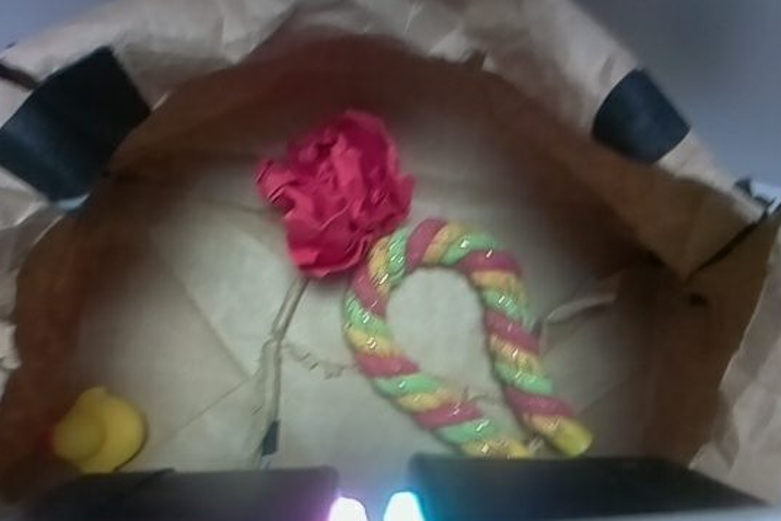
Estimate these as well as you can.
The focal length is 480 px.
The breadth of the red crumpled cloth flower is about 1.8 inches.
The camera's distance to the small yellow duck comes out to 7.1 inches.
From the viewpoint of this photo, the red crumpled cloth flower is 6.4 inches away.
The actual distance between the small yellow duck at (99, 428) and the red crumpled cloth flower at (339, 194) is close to 5.0 inches.
